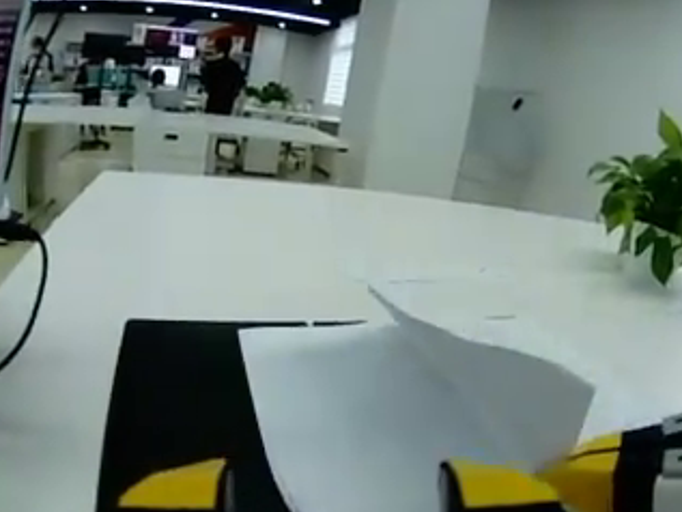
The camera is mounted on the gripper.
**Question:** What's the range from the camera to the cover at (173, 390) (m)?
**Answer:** 0.32 m

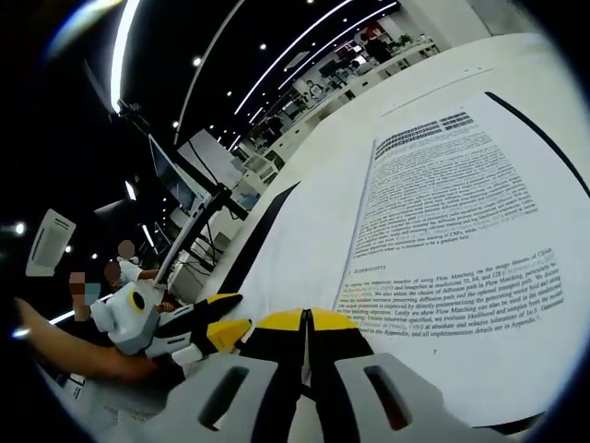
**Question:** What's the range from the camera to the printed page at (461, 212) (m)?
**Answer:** 0.09 m

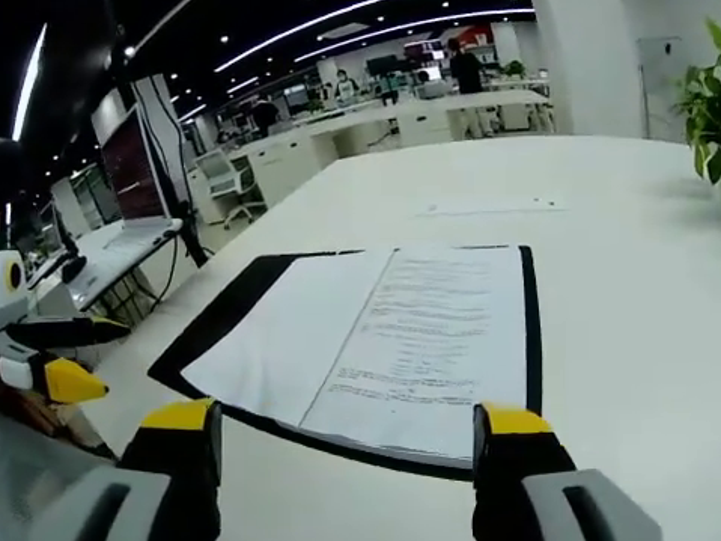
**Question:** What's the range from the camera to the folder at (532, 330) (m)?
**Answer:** 0.28 m

